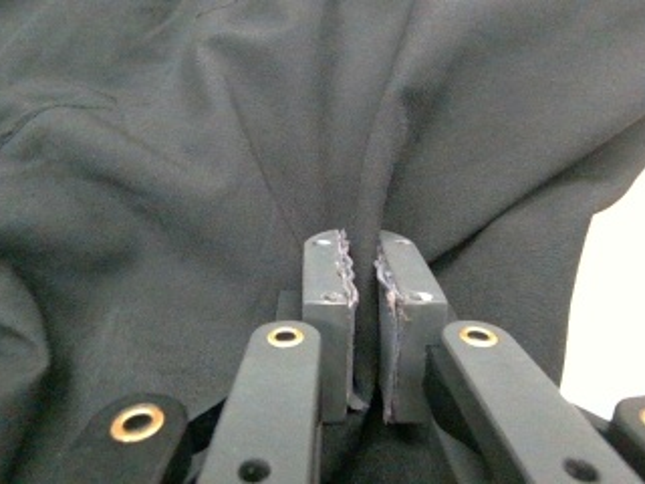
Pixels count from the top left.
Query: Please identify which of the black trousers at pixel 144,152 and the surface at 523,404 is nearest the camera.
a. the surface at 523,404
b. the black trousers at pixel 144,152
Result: a
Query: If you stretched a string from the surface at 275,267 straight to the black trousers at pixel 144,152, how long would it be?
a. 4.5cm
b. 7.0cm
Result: b
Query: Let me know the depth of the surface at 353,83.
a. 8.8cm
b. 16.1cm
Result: b
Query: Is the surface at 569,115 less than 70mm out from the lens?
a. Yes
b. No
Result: b
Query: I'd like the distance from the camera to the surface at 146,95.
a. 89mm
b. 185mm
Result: b
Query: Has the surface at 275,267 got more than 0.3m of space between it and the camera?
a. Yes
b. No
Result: b
